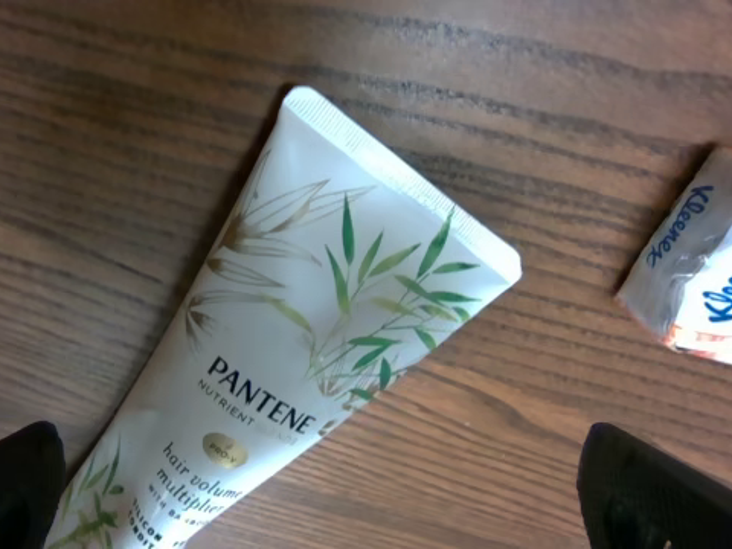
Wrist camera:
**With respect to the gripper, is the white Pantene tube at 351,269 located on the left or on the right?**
right

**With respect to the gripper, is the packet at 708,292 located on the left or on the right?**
right

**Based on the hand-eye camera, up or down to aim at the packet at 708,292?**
up

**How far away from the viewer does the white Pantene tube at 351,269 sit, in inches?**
5.0

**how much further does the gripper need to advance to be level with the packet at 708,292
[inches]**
1.7

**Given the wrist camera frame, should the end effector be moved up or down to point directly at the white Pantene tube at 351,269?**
up

